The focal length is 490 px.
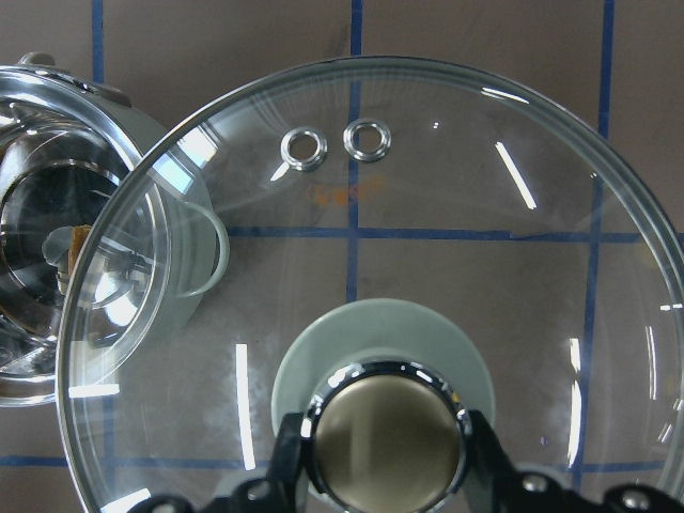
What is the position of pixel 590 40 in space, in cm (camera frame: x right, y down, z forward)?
(22.7, -20.0, 46.1)

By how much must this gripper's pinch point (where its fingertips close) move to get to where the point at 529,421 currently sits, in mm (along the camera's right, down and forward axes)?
(168, 106, 327)

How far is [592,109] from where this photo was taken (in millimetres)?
468

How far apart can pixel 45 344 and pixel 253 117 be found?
1.121ft

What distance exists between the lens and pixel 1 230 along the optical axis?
0.43m

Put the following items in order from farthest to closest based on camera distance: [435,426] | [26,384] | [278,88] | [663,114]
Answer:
[663,114]
[26,384]
[278,88]
[435,426]

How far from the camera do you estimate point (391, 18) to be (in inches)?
18.04

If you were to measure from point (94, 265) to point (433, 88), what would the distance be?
143 millimetres

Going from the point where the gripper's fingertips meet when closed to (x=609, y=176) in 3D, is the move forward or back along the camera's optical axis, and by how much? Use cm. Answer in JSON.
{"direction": "forward", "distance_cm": 2.1}

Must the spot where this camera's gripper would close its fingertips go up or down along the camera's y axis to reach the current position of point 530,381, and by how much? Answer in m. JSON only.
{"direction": "down", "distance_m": 0.064}

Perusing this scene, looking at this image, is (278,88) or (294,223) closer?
(278,88)

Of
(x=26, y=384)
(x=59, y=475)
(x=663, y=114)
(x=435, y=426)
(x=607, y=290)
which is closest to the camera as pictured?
(x=435, y=426)

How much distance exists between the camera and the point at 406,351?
15.1cm

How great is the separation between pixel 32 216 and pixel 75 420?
0.32 meters

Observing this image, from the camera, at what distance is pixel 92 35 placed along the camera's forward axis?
458mm

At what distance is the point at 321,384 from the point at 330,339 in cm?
1.4

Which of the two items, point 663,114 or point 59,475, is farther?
point 59,475

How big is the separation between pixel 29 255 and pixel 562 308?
0.49 meters

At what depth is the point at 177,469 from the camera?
0.25m

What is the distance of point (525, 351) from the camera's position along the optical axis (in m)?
0.48

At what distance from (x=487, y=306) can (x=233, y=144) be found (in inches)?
14.13

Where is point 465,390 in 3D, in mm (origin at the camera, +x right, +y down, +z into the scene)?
(36, 42, 151)

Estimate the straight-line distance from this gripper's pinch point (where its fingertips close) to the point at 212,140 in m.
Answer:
0.12

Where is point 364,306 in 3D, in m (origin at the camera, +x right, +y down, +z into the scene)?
(0.005, 0.017, 0.155)

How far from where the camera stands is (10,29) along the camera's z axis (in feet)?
1.50

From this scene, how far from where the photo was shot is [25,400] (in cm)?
36.6

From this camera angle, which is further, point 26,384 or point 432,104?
point 26,384
